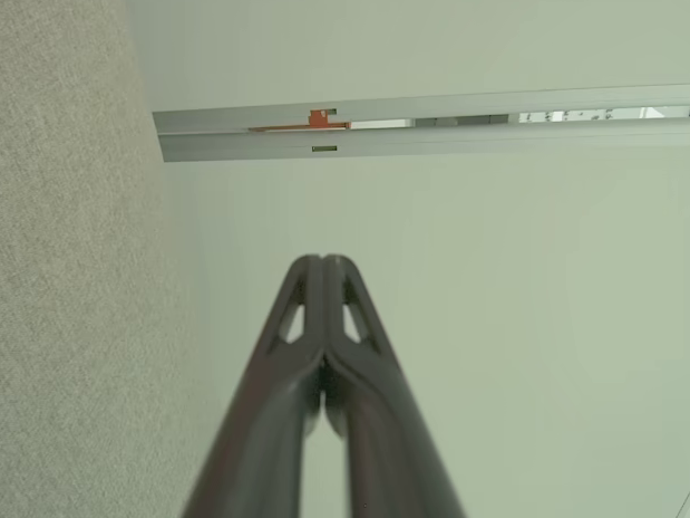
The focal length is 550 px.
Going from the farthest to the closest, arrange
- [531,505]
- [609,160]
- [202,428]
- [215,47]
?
[531,505] > [609,160] > [215,47] > [202,428]

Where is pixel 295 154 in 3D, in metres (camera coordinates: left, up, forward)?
(0.066, 0.149, 0.759)

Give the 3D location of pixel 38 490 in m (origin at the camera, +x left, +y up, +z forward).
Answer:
(0.139, -0.105, 0.239)

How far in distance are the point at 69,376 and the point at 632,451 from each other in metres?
1.16

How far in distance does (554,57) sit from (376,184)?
0.28 m

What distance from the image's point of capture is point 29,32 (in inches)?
9.39

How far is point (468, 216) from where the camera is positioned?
2.684 feet

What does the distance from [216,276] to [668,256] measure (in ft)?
2.31

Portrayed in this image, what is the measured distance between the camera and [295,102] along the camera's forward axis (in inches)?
28.20

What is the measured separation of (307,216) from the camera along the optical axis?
2.675 ft

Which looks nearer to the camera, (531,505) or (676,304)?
(676,304)

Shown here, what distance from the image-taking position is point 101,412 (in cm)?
29.9

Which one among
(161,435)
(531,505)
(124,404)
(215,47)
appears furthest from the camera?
(531,505)

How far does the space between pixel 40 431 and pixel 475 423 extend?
952 millimetres

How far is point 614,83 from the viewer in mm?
707

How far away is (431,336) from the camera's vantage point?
3.117ft

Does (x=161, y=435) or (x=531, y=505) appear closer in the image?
(x=161, y=435)

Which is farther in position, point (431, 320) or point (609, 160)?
point (431, 320)

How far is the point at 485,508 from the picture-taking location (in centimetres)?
123.2

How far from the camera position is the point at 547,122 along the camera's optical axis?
740mm

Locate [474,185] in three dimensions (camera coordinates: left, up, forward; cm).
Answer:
(-18.7, 10.7, 79.0)

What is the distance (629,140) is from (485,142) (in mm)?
193

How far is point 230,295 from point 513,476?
0.72 metres
